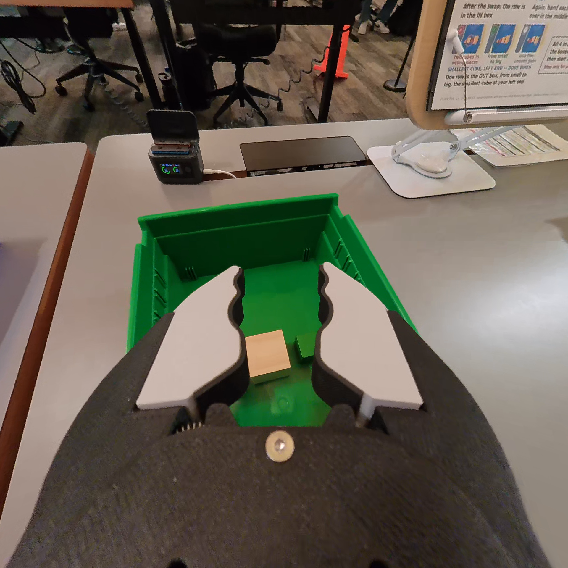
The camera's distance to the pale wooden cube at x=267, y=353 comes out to 22.9 cm.
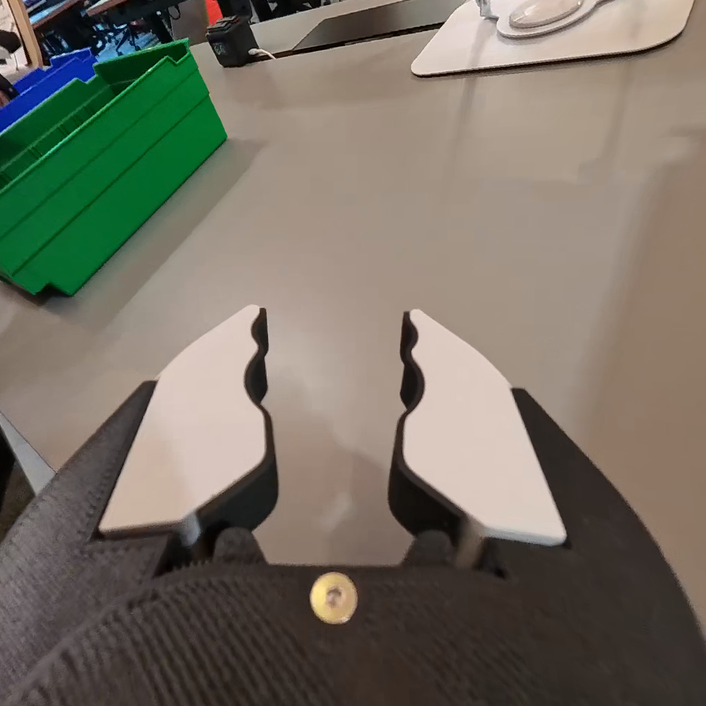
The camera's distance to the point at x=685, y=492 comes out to 15.0 cm.
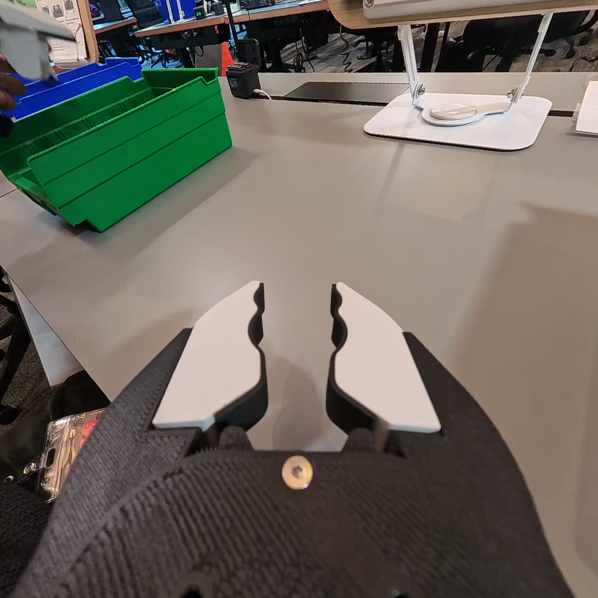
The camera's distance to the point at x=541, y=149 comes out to 30.2 cm.
